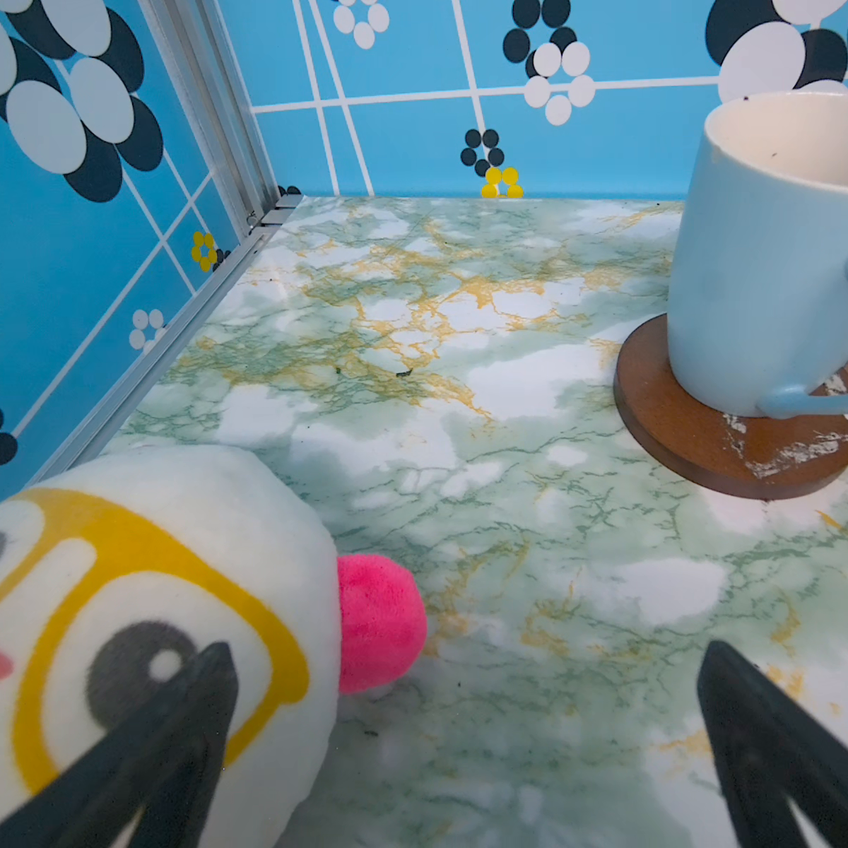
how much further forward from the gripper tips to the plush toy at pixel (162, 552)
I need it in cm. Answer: Roughly 2.7cm.
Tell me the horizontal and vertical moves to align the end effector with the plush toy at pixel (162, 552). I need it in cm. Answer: Adjust 7.3cm left and 0.3cm up.
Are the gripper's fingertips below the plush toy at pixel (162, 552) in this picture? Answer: Yes.
